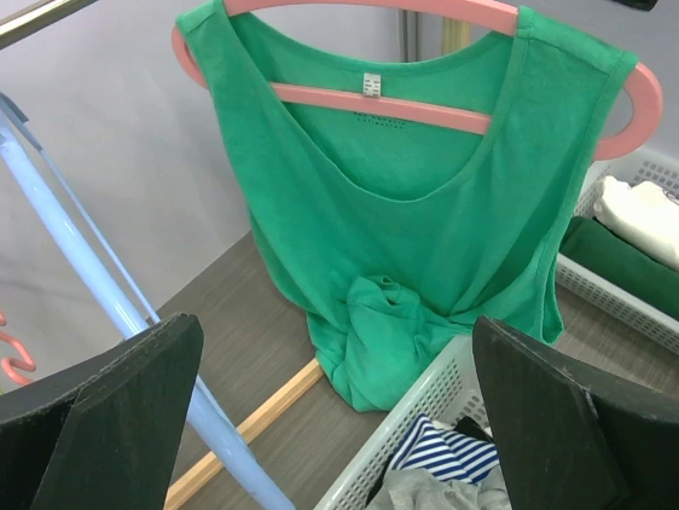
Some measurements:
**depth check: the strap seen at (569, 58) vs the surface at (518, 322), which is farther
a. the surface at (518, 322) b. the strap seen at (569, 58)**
a. the surface at (518, 322)

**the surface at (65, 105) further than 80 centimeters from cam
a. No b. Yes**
a. No

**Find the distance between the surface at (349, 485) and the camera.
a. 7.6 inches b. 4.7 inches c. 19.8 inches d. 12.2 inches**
c. 19.8 inches

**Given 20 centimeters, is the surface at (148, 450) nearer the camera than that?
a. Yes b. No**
a. Yes

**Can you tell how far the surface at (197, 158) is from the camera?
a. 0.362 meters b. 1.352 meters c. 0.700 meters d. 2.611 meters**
c. 0.700 meters

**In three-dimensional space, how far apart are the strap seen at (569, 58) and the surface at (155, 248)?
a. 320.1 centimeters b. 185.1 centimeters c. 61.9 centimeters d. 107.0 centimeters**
c. 61.9 centimeters

